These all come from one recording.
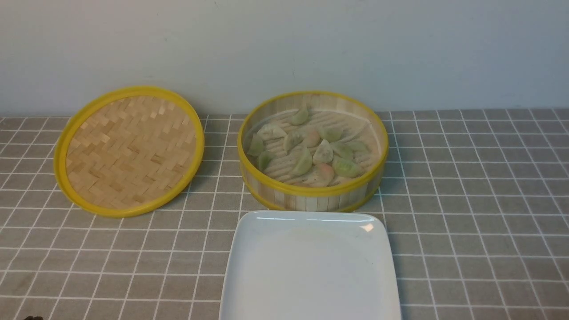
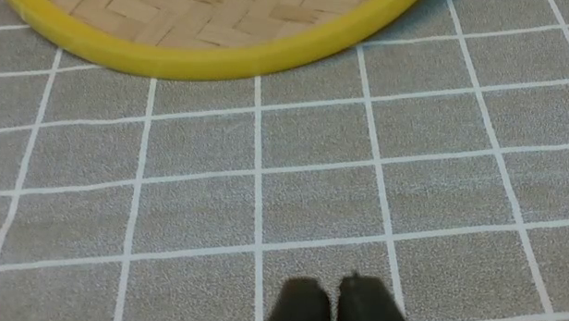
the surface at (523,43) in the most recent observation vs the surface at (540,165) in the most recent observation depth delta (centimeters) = 6
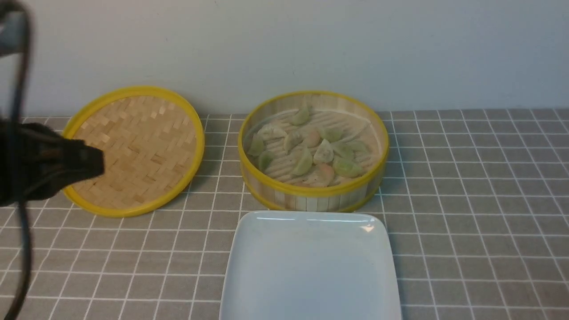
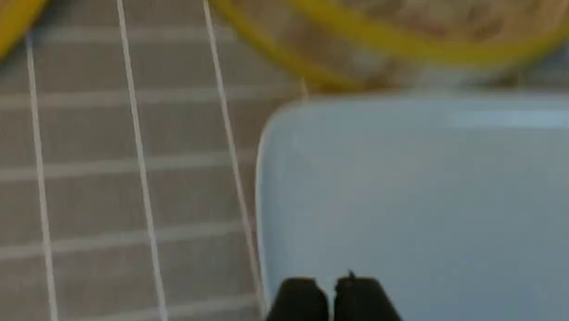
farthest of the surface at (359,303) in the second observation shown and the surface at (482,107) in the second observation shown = surface at (482,107) in the second observation shown
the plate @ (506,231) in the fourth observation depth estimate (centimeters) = 46
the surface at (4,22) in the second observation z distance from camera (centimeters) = 42
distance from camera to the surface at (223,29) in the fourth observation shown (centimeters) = 46
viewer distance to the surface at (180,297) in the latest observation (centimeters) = 40
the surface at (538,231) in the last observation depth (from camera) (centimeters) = 46
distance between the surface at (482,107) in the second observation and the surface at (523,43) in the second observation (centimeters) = 5
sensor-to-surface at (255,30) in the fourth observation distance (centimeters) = 45
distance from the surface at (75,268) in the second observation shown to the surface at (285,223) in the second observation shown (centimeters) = 8
